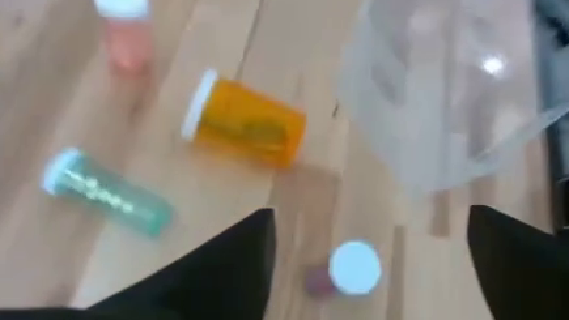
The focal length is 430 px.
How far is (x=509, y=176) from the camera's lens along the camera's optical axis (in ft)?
1.102

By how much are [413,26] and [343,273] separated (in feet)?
0.853

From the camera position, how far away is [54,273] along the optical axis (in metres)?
0.238

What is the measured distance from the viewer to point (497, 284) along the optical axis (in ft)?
0.283

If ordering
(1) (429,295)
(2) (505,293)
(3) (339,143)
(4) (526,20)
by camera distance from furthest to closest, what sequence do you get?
(4) (526,20) → (3) (339,143) → (1) (429,295) → (2) (505,293)

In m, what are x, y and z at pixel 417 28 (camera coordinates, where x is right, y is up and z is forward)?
(0.123, 0.121, 0.376)

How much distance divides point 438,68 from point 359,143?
117 millimetres

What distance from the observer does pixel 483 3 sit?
0.413 meters

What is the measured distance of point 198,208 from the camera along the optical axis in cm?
26.8

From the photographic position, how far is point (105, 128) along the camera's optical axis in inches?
10.79

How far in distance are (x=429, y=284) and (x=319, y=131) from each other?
0.132 metres

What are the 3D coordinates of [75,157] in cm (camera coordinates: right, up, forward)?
(-11.3, 0.2, 24.4)

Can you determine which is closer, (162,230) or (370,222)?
(162,230)

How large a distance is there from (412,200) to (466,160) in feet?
0.217

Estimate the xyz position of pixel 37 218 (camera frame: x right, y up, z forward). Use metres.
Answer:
(-0.133, -0.032, 0.246)

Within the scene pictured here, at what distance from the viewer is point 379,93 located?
33.6 centimetres

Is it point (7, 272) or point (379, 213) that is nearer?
point (7, 272)

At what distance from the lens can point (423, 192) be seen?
311mm

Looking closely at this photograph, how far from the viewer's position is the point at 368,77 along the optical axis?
1.114 feet

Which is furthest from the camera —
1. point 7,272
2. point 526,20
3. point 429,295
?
point 526,20

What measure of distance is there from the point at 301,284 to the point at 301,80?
0.491 ft

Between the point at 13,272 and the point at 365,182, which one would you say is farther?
the point at 365,182

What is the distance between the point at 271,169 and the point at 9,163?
0.149 m
